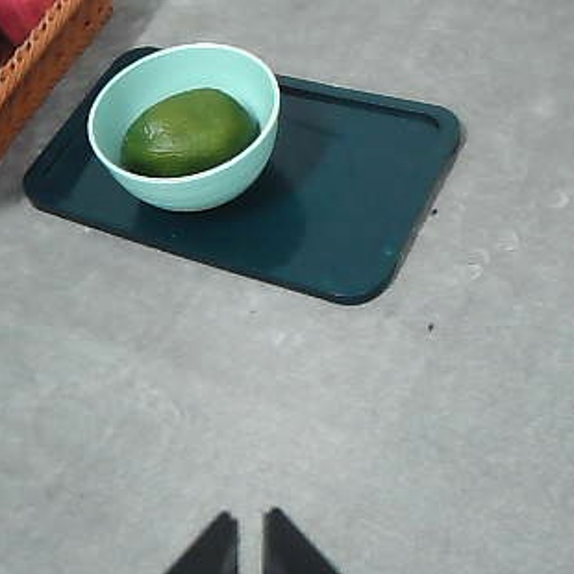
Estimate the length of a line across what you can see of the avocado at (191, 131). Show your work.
Actual size ~ 8.5 cm
Edges: (121, 155), (248, 113)
Size in pixels = sqrt((248 - 121)**2 + (155 - 113)**2) = 134 px
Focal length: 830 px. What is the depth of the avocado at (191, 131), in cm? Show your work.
Depth = focal length * actual size / size in pixels = 830 * 8.5 / 134 = 52.6 cm
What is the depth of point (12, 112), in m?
0.588
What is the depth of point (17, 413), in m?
0.483
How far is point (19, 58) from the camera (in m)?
0.564
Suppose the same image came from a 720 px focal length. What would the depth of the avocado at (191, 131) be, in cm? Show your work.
Depth = focal length * actual size / size in pixels = 720 * 8.5 / 134 = 45.7 cm
